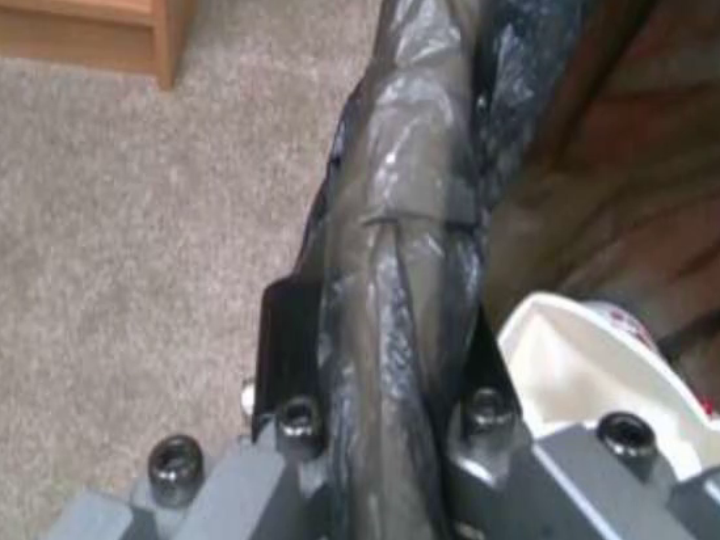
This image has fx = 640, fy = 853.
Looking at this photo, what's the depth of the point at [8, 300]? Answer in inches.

20.6 in

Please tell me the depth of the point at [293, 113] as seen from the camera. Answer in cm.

67.4 cm

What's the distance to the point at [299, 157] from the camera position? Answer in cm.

64.7 cm

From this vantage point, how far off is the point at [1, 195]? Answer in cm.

57.2 cm

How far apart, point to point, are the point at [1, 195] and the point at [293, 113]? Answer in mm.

291 mm

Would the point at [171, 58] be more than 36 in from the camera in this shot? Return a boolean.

false

